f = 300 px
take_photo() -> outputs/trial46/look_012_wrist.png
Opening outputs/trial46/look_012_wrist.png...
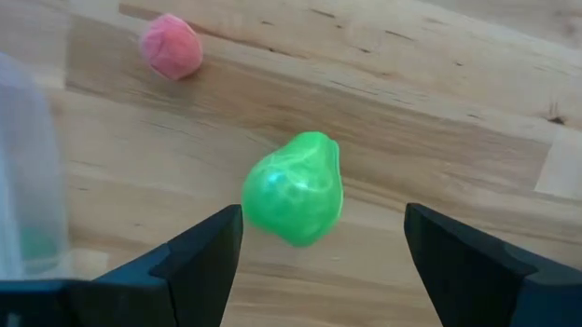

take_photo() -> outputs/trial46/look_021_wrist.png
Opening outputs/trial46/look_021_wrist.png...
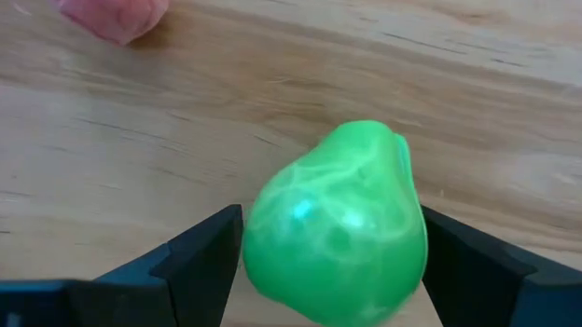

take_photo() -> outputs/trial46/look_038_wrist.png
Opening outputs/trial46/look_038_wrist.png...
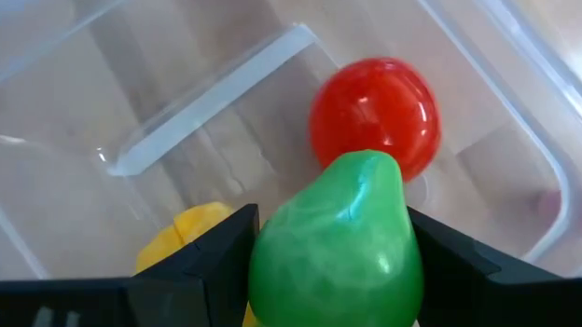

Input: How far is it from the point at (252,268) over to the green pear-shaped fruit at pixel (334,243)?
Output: Somewhere around 2.4 centimetres.
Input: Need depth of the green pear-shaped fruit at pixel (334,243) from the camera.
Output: About 7.1 centimetres.
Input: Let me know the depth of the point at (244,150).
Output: It's roughly 14.3 centimetres from the lens.
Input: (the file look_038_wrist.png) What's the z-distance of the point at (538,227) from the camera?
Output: 15.0 centimetres, roughly.
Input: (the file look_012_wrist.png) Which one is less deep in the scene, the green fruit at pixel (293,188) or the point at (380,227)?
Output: The green fruit at pixel (293,188), by the look of it.
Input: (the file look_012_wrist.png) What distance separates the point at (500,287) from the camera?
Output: About 6.1 centimetres.
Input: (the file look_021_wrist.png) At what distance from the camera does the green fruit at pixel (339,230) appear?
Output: It's roughly 7.0 centimetres from the lens.
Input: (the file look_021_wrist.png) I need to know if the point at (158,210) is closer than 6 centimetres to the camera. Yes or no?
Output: no
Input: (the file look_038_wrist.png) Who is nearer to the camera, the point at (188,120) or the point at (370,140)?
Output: The point at (370,140), I think.
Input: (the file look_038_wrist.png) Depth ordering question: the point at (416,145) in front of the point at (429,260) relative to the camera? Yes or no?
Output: no
